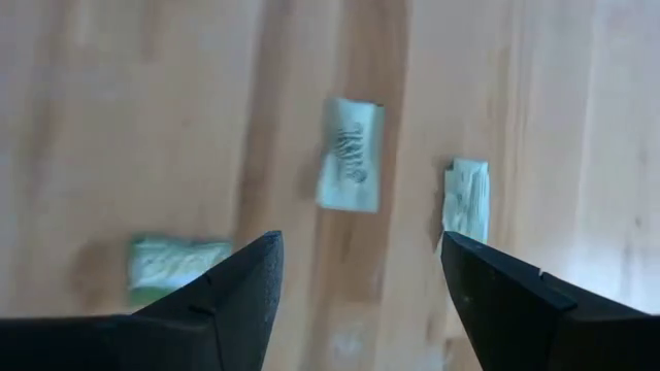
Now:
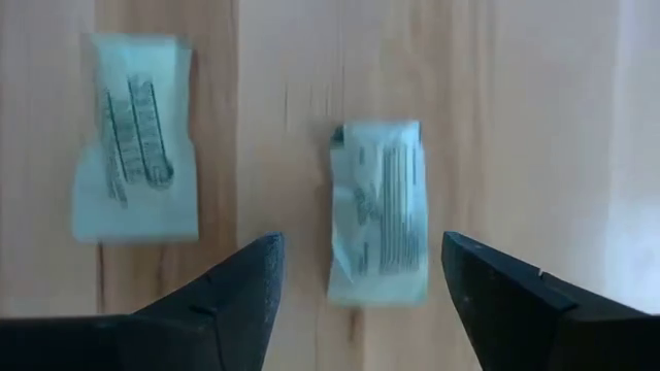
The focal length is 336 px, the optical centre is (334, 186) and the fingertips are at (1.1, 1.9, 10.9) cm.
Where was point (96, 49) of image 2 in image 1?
[336, 107]
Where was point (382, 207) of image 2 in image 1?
[469, 206]
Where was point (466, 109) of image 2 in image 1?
[511, 157]
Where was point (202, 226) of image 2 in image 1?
[376, 206]
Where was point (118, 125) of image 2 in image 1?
[343, 147]
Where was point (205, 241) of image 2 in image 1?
[379, 214]
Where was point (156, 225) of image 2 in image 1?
[355, 202]
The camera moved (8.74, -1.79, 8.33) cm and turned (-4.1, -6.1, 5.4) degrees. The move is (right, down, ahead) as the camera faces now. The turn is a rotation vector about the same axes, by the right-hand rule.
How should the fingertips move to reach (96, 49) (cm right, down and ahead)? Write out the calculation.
Match in image 1: (336, 107)
Lens distortion: small
With the camera's turn undone = (336, 107) rotated by (4.1, 6.1, -5.4) degrees = (363, 79)
Shift in x = 363 - 96 = 267 px
Pixels from centre = 363 - 334 = 29 px
Depth = (focal length * move right - pixels from centre * move ahead) / shift = (336 * 8.74 - 29 * 8.33) / 267 = (2936.64 - 241.57) / 267 = 2695.07 / 267 = 10.1 cm
Right of the camera ~ -7.3 cm
Down from the camera ~ -4.2 cm
Offset = (right, down, depth) - fingertips = (-7.3, -4.2, 10.1) - (1.1, 1.9, 10.9) = (-8.4, -6.1, -0.8) cm
Between the fingers? no
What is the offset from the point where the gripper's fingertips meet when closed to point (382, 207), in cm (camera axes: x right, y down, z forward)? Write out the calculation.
Match in image 1: (469, 206)
Lens distortion: small
With the camera's turn undone = (469, 206) rotated by (4.1, 6.1, -5.4) degrees = (513, 167)
Shift in x = 513 - 382 = 131 px
Pixels from centre = 513 - 334 = 179 px
Depth = (focal length * move right - pixels from centre * move ahead) / shift = (336 * 8.74 - 179 * 8.33) / 131 = (2936.64 - 1491.07) / 131 = 1445.57 / 131 = 11.0 cm
Right of the camera = (x - centre x) * depth / focal length = (382 - 334) * 11.0 / 336 = 1.6 cm
Down from the camera = (y - centre y) * depth / focal length = (207 - 186) * 11.0 / 336 = 0.7 cm
Offset = (right, down, depth) - fingertips = (1.6, 0.7, 11.0) - (1.1, 1.9, 10.9) = (0.5, -1.2, 0.1) cm
Between the fingers? maybe
